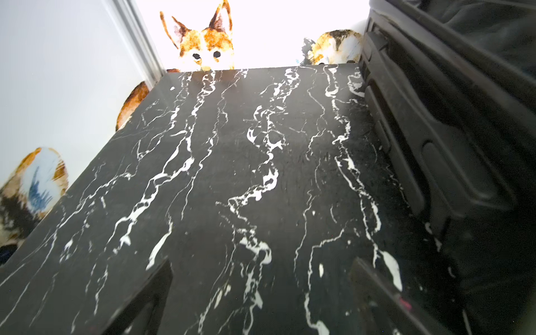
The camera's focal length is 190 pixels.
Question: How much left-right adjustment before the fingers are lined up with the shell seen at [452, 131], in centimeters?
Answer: Right 11.1 cm

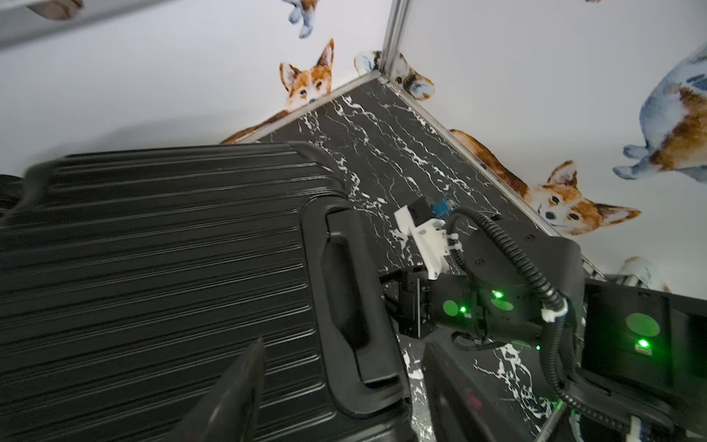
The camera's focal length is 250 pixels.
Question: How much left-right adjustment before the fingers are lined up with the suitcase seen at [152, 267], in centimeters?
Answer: Left 17.5 cm

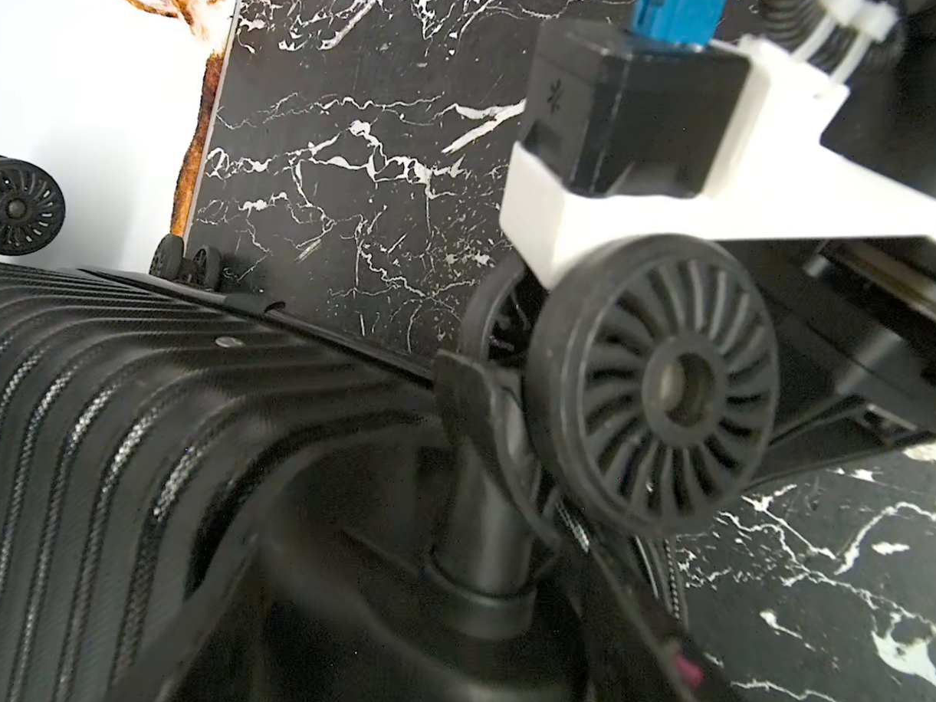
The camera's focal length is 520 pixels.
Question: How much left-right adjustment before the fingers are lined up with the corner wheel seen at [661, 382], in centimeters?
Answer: Right 3.7 cm

